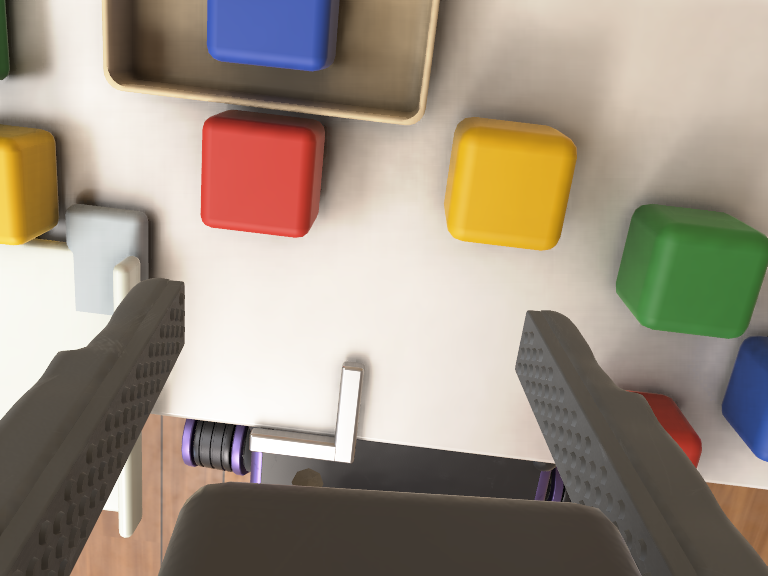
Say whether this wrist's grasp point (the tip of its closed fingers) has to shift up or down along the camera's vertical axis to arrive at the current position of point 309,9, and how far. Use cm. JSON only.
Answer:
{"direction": "up", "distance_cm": 11.9}

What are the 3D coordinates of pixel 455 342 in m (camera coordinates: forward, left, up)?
(0.367, -0.038, -0.029)

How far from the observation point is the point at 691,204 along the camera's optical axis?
0.34 meters

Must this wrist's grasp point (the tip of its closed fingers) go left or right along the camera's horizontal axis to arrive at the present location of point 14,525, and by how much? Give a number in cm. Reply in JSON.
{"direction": "left", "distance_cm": 3.9}

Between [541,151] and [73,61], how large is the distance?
0.22 meters

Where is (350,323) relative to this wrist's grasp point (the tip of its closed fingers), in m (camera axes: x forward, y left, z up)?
(0.198, 0.011, -0.009)

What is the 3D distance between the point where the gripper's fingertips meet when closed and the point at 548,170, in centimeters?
14.9

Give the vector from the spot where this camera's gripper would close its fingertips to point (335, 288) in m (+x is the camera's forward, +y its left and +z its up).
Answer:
(0.191, 0.018, 0.009)

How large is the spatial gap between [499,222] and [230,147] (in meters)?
0.12

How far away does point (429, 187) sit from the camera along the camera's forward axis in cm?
34.0

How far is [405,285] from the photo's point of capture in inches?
14.07

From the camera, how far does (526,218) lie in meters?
0.29

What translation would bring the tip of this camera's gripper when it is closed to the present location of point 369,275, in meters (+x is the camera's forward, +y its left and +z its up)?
(0.188, 0.001, 0.016)

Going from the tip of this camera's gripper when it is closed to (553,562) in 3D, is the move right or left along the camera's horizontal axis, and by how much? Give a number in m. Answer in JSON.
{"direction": "right", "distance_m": 0.018}

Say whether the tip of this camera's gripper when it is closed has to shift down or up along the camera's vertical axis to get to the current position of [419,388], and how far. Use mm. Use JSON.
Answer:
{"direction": "down", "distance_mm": 45}

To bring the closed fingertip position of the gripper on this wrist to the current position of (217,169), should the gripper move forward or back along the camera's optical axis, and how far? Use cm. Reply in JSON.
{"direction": "forward", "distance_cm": 13.2}

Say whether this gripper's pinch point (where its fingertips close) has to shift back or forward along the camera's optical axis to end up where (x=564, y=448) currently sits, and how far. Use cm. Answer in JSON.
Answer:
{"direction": "back", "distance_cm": 3.5}

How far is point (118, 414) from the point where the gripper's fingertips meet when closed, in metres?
0.07

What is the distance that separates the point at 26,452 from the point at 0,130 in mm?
271

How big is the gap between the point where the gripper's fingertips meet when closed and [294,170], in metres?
0.15
